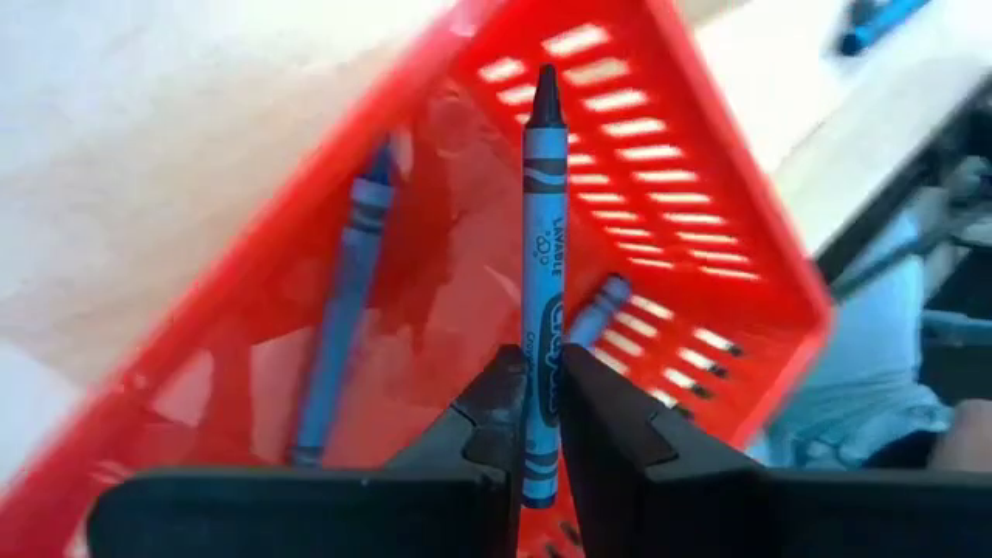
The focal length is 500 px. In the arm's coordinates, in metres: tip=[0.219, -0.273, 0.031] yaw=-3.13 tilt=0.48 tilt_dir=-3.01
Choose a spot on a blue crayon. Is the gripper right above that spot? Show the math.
Blue crayon: at (541, 279)
Spot straight below the gripper: (473, 316)
Error right in the picture ~ -0.007 m, ignoring height (the point only appears right of the landing spot because of the viewpoint)
Error up in the picture ~ 0.023 m
Picture right, in the arm's axes = (cos(yaw), sin(yaw)) = (cos(-3.13), sin(-3.13)) = (-1.000, -0.012)
Picture up, in the arm's axes = (-sin(yaw), cos(yaw)) = (0.012, -1.000)
Move = error right * picture right + error up * picture up = -0.007 * (-1.000, -0.012) + 0.023 * (0.012, -1.000) = (0.007, -0.023) m
New position = tip + move = (0.219, -0.273) + (0.007, -0.023) = (0.226, -0.296) m
Length of the move = sqrt(0.007**2 + (-0.023)**2) = 0.024 m
Lined up (within 0.02 m)? 0.024 >= 0.02, so no
